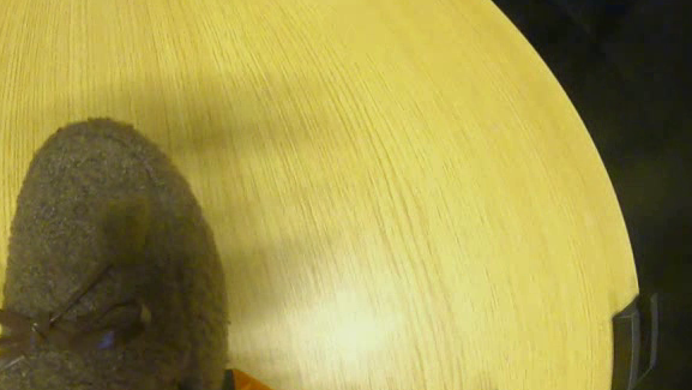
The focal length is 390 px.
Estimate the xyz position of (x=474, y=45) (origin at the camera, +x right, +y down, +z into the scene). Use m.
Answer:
(0.109, -0.130, 0.276)

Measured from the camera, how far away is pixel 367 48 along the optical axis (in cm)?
24.2

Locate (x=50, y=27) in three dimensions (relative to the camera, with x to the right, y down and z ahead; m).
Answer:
(-0.191, -0.145, 0.195)

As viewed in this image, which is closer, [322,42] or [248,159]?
[248,159]

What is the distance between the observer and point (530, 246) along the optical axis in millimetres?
222

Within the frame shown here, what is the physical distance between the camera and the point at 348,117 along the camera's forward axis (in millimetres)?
217

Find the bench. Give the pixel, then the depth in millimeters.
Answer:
(371, 133), 217 millimeters

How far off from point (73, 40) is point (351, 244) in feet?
0.748

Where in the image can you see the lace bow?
(36,337)

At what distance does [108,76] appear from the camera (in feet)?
0.626

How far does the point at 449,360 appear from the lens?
0.604 ft

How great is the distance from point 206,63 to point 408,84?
0.404ft

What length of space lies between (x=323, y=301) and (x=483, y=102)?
18.2 centimetres

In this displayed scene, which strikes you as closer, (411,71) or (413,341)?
(413,341)

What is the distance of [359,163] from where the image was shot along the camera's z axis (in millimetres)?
207

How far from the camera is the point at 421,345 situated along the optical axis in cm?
18.3

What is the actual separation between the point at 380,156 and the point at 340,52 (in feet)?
0.274

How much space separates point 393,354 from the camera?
178 millimetres
